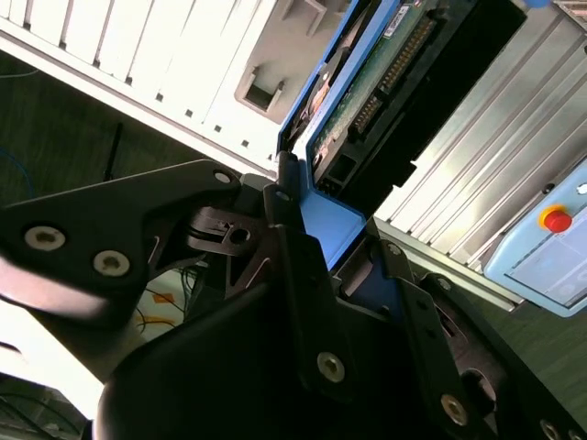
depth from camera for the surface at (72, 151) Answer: 1.342 m
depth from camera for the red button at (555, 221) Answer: 0.466 m
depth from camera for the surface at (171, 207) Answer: 0.092 m
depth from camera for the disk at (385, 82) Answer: 0.120 m
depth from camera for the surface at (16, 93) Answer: 1.236 m
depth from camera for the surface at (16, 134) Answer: 1.313 m
